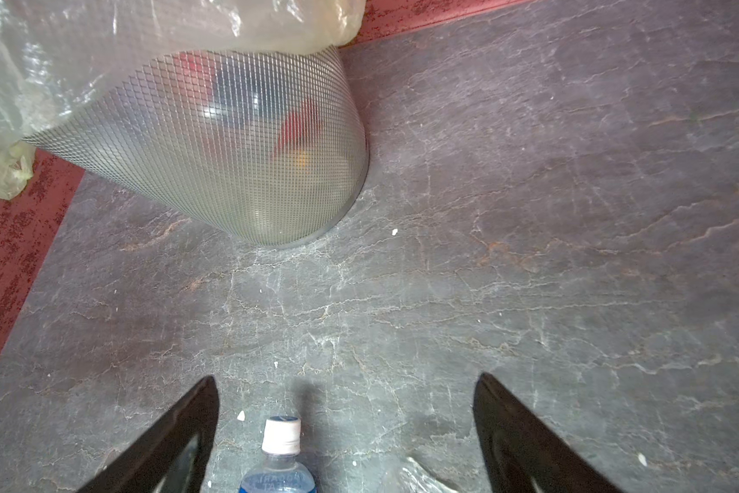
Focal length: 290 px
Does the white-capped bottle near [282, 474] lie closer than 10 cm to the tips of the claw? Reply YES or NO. NO
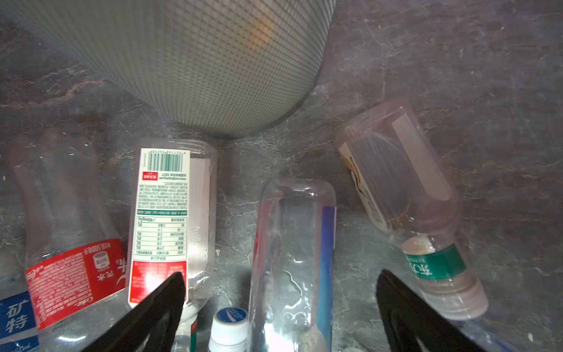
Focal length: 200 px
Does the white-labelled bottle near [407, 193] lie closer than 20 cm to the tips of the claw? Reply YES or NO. YES
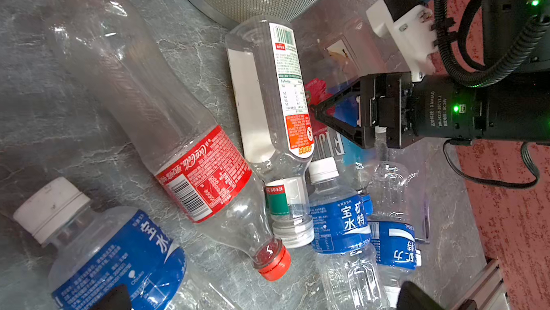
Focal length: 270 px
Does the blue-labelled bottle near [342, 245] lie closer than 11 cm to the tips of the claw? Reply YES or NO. NO
